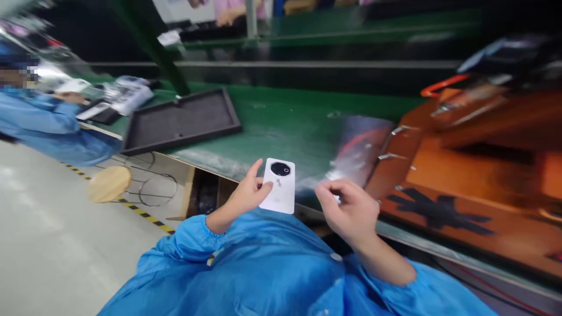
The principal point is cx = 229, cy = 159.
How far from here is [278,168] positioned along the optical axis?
1.164ft

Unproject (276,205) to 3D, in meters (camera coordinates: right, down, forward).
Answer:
(0.098, 0.127, 0.296)

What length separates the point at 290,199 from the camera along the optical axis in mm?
305

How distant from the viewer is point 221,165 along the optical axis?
42.0 cm

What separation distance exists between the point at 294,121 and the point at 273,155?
163mm

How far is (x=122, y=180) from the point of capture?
86.1 centimetres

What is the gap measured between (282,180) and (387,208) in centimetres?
18.2

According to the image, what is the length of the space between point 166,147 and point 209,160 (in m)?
0.166

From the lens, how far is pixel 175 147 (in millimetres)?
484

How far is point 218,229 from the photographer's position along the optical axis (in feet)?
0.942

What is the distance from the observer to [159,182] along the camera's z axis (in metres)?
1.323

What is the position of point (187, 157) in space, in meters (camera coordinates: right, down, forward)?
(-0.139, -0.011, 0.465)

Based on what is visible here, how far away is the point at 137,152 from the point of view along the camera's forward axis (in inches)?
19.36

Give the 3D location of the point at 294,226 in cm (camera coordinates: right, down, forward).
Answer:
(18.1, 24.5, 39.1)

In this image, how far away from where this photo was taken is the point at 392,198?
0.785ft
